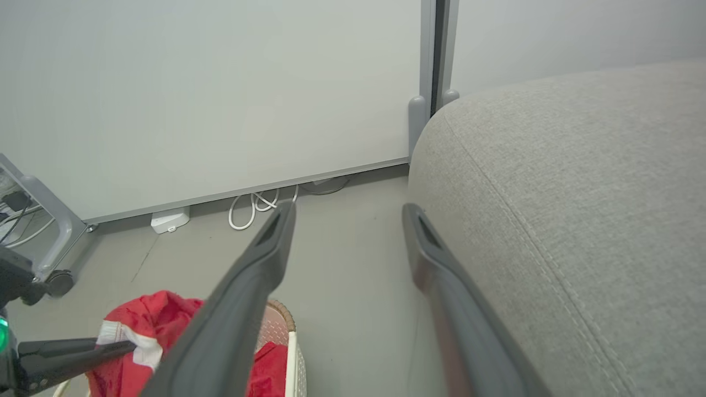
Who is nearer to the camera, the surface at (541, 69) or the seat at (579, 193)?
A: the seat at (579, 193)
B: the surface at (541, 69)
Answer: A: the seat at (579, 193)
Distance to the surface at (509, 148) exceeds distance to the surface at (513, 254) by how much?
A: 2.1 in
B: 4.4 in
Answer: A: 2.1 in
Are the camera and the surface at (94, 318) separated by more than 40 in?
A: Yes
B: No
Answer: B: No
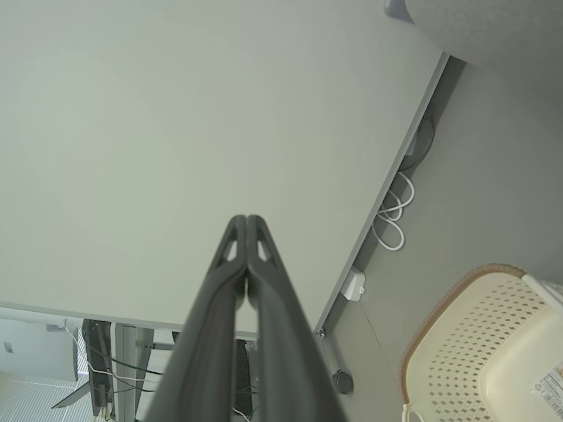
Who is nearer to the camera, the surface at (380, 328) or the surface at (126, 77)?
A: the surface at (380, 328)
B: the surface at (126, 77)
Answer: B: the surface at (126, 77)
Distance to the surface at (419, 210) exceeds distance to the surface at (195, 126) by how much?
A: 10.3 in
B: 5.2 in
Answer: B: 5.2 in
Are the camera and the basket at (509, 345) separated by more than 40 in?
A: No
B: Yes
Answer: A: No
